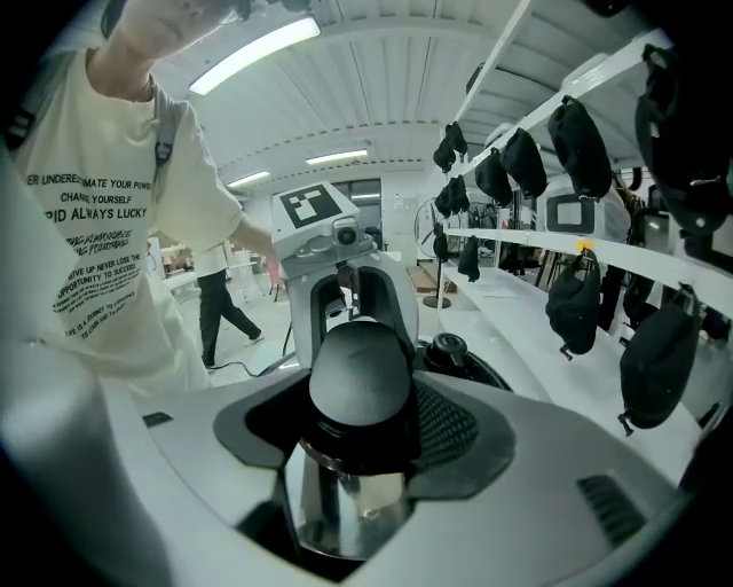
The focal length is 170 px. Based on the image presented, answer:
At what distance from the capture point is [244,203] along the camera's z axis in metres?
4.684

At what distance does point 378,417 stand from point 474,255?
108.6 cm

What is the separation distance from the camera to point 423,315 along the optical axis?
2.124 meters

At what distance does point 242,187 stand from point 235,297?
11.999 feet

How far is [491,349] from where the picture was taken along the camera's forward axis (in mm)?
1113

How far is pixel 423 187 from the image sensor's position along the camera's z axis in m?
4.070

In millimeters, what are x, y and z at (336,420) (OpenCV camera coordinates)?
(-12, 60, 67)

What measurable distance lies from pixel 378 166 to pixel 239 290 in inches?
187.02

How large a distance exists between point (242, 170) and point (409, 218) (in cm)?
429.9

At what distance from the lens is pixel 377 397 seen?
0.249 ft

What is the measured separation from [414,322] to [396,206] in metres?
4.568

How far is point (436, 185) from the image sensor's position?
3967 millimetres

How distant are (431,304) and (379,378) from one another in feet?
8.087

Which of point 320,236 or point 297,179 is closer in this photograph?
point 320,236

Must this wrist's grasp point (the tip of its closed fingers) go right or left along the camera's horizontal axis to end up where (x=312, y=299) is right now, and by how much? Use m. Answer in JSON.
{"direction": "left", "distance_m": 0.039}

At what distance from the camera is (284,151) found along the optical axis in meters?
2.855

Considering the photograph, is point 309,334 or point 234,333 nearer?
point 309,334

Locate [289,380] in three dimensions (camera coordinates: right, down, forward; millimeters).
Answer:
(-37, 45, 76)

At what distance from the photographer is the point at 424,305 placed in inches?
93.77

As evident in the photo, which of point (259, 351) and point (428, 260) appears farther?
point (428, 260)

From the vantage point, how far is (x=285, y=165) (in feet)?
11.630

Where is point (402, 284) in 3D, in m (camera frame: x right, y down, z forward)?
(0.036, -0.003, 0.157)

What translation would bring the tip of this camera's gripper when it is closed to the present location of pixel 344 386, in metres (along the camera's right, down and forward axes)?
(-0.003, -0.003, -0.026)

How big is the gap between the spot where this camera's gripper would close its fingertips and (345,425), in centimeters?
4.1

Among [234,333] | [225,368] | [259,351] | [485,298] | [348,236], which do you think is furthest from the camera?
[234,333]

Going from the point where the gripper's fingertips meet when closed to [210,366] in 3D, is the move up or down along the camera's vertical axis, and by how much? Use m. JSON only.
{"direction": "down", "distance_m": 0.719}

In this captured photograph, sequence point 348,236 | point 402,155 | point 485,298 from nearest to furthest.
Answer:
point 348,236
point 485,298
point 402,155
